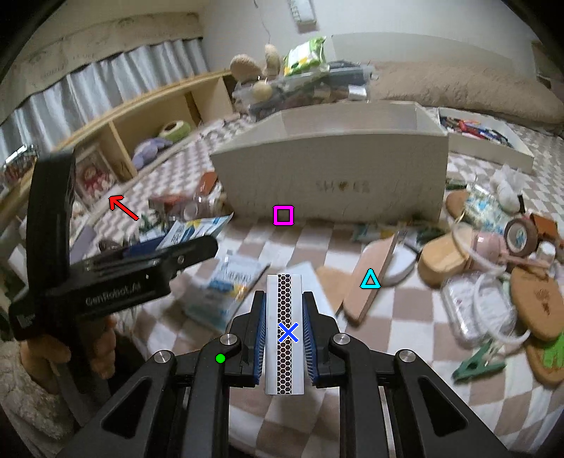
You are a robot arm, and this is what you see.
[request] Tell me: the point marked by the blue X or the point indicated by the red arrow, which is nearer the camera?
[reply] point marked by the blue X
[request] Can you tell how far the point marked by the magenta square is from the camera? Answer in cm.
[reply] 30.8
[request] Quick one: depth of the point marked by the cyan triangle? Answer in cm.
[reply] 17.9
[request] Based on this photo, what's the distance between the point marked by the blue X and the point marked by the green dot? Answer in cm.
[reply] 4.2
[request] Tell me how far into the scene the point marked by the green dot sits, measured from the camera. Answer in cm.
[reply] 6.7
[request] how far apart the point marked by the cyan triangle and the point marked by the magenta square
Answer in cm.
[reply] 16.6
